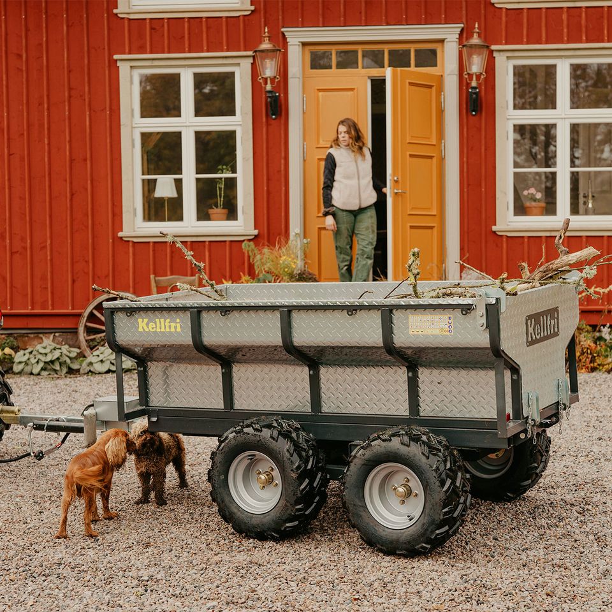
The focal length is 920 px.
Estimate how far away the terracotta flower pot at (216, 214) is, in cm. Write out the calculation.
Edge pixels: (208, 214), (228, 214)
Real size ≈ 21.3 cm
Size in pixels = 228 − 208 = 20 px
Distance from the camera = focal length × real size / size in pixels = 920 × 21.3 / 20 = 979.8 cm
